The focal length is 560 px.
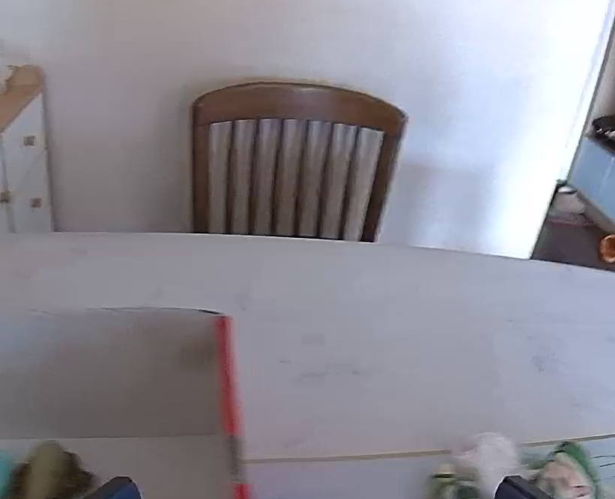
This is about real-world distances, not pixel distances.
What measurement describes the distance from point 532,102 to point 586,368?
3.222 ft

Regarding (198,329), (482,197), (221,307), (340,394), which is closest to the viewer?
(198,329)

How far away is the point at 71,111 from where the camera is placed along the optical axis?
3.668ft

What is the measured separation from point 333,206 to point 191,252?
0.730 m

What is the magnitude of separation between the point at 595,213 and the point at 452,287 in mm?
2666

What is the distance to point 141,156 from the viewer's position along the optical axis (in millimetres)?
1203

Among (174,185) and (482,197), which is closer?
(174,185)

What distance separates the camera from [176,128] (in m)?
1.187

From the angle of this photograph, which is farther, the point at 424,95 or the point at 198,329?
the point at 424,95

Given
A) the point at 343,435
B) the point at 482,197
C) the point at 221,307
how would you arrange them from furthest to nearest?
the point at 482,197
the point at 221,307
the point at 343,435

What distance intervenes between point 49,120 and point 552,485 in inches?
45.85

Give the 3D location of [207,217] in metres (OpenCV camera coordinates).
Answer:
(-0.213, -0.072, 1.197)

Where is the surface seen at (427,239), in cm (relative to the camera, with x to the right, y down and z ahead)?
(31.3, -3.2, 145.7)

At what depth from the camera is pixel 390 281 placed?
22.70 inches

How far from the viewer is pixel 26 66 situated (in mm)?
1039

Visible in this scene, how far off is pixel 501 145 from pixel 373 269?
36.03 inches

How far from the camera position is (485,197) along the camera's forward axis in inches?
56.12

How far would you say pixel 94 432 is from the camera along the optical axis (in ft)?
1.150

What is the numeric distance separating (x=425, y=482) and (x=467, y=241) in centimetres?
119.0

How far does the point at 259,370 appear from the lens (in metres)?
0.440

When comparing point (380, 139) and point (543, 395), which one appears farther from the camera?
point (380, 139)

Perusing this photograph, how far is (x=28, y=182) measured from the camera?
0.988 metres

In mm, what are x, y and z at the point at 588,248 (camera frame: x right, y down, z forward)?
(1396, -47, 2562)
